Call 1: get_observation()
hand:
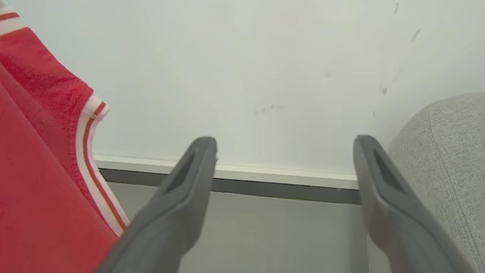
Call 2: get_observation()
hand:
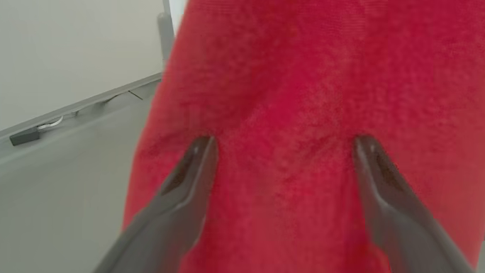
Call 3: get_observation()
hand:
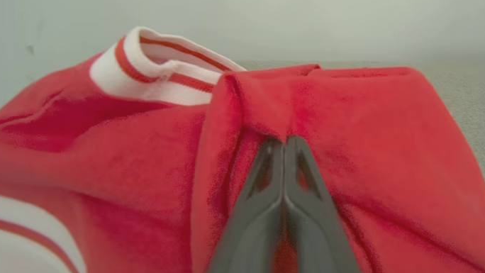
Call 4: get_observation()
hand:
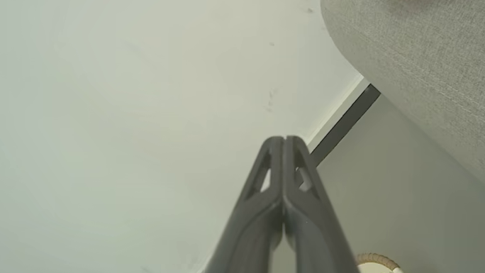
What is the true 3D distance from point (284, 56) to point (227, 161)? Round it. 11 inches.
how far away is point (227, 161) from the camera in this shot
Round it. 31 inches.
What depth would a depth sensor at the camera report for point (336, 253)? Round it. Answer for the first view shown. 22 inches.
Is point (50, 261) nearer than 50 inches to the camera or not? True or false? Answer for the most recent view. True.
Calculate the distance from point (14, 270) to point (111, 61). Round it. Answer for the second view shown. 20 inches.
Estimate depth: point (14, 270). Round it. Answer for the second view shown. 26 inches.
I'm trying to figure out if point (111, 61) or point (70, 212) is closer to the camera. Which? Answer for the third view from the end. Point (70, 212).
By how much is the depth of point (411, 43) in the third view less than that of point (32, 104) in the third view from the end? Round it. 14 inches.
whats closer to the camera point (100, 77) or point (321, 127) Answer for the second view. Point (321, 127).
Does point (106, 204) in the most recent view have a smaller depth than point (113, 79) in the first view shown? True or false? False.
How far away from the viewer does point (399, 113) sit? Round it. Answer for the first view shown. 20 inches.
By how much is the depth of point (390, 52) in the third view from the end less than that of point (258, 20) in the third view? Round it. 13 inches.
